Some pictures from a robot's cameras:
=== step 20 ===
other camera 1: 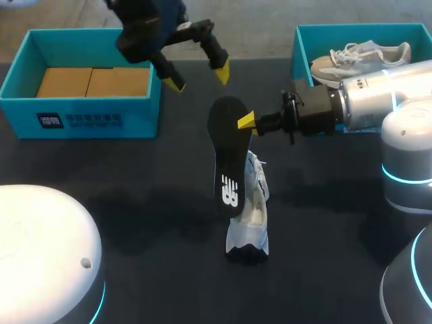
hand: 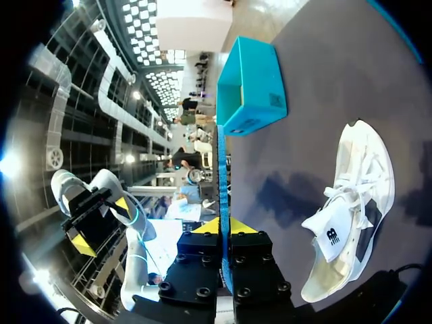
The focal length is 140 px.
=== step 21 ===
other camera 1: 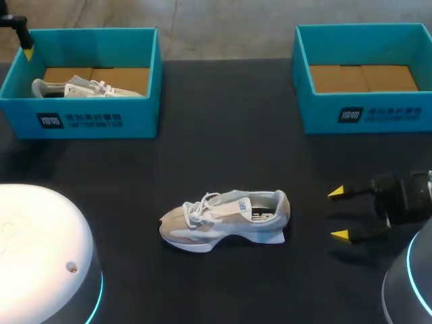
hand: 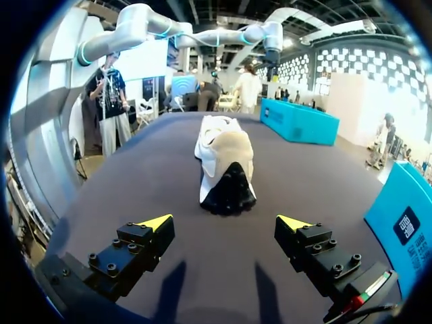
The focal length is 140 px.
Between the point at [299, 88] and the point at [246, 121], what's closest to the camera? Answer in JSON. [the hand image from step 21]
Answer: {"estimate": "point at [246, 121]"}
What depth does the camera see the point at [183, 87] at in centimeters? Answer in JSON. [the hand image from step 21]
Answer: {"estimate_cm": 278.5}
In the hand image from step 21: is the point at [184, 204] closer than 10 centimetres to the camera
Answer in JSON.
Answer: {"estimate": false}
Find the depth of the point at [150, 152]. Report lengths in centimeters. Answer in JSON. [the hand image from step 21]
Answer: {"estimate_cm": 38.0}
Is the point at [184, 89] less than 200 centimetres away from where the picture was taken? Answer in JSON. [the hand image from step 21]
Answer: {"estimate": false}
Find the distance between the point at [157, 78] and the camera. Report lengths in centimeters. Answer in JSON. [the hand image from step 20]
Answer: {"estimate_cm": 578.6}
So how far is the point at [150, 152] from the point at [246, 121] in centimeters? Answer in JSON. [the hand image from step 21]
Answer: {"estimate_cm": 57.1}
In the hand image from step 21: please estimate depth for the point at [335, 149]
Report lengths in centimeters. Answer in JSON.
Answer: {"estimate_cm": 52.8}
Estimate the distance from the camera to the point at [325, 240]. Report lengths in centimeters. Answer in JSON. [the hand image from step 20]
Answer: {"estimate_cm": 9.3}
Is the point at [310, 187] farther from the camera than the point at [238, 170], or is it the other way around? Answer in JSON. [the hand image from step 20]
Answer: {"estimate": "point at [238, 170]"}
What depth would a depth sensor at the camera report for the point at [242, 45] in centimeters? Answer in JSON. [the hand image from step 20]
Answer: {"estimate_cm": 33.2}
